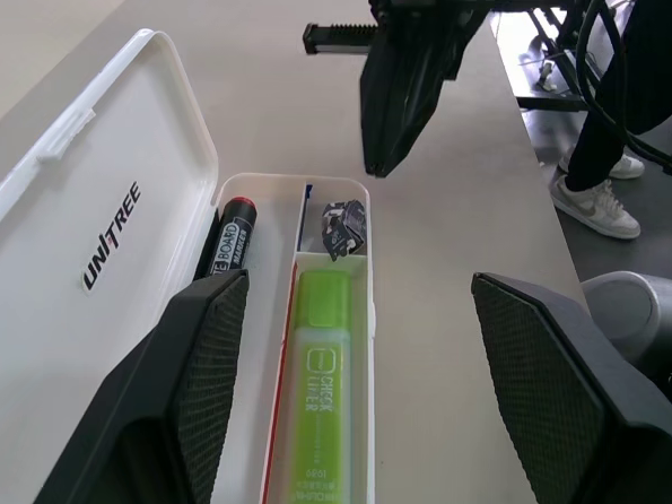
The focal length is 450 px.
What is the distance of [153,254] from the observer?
0.191m

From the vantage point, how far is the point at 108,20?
1.598 feet

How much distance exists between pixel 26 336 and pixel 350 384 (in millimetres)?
109

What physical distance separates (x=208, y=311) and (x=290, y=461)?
0.096 m

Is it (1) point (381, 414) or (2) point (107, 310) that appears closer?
(2) point (107, 310)

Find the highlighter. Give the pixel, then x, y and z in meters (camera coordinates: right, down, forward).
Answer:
(324, 399), at (-0.004, 0.055, 0.165)

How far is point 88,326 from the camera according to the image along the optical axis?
145 millimetres

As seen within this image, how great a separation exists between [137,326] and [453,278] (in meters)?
0.164

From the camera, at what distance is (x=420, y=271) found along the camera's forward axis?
25.3 cm

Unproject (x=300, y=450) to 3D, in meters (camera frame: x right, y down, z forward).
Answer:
(-0.012, 0.068, 0.152)

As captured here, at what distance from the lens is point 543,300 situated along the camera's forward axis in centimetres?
7.9

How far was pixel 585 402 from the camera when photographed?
0.203 ft

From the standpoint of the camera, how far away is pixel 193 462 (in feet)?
0.217

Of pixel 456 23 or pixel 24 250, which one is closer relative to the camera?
pixel 24 250

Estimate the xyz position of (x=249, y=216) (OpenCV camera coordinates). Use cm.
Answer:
(-4.5, -1.8, 23.1)

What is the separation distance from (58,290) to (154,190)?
75 mm

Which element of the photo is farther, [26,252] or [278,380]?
[278,380]

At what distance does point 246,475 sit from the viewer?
0.168m
